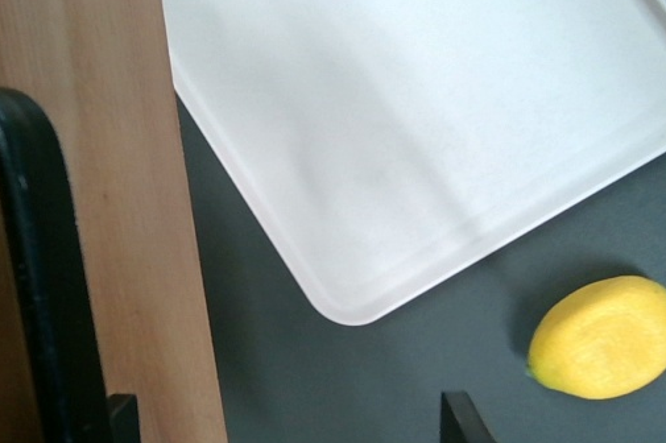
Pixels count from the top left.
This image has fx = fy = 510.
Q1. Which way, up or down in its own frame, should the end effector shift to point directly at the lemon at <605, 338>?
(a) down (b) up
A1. a

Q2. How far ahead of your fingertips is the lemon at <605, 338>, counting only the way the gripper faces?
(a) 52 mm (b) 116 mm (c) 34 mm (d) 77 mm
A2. b

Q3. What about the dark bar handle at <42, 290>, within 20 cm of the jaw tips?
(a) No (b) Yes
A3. b

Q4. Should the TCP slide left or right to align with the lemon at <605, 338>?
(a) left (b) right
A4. b

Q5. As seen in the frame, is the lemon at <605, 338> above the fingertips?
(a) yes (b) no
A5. a

